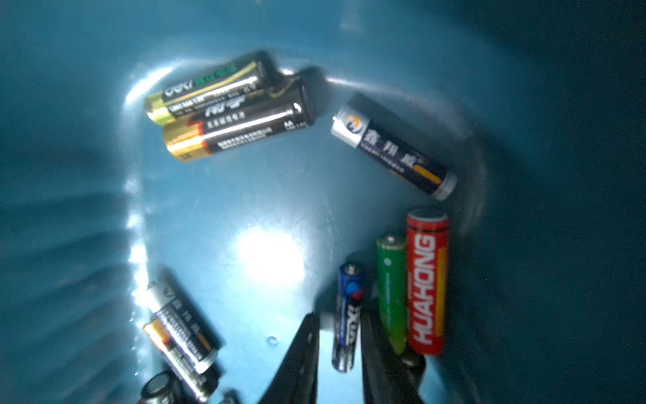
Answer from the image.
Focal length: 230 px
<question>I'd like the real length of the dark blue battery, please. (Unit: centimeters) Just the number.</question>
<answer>4.4</answer>
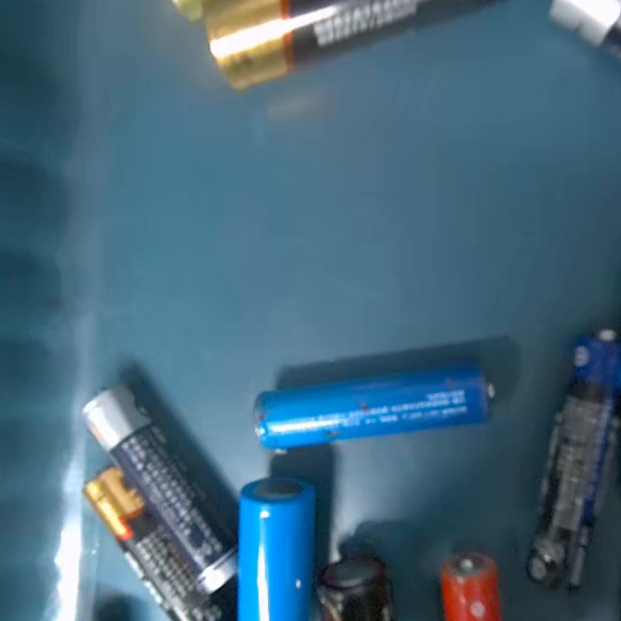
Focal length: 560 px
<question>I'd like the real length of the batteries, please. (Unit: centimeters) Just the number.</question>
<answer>4.2</answer>
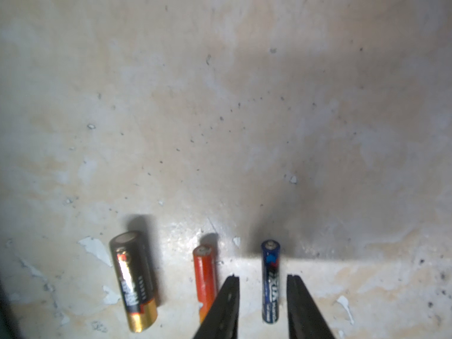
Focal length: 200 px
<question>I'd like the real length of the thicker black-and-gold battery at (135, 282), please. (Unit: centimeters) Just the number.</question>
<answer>4.9</answer>
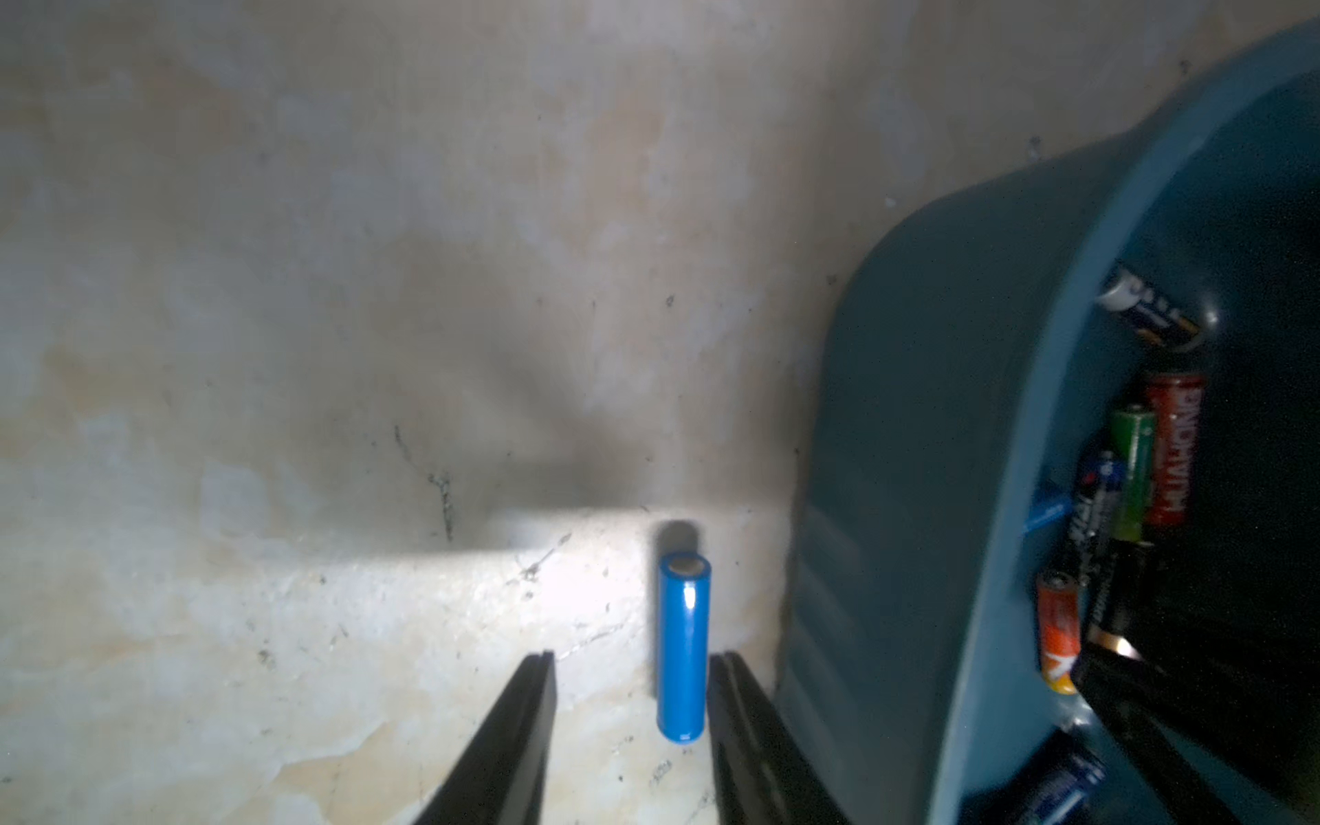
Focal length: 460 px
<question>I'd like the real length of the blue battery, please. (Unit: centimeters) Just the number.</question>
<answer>5.1</answer>
